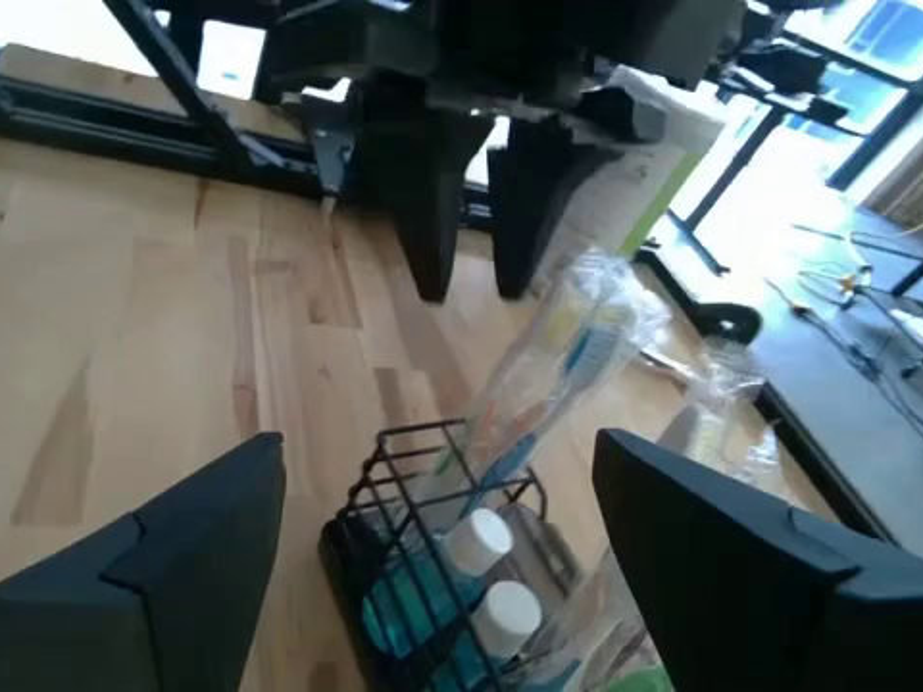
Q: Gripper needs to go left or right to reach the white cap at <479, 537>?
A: right
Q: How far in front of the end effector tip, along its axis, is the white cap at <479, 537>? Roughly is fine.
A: 0.12 meters
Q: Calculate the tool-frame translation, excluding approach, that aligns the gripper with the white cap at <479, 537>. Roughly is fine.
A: right: 0.03 meters, down: 0.11 meters
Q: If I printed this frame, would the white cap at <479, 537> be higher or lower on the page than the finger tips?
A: lower
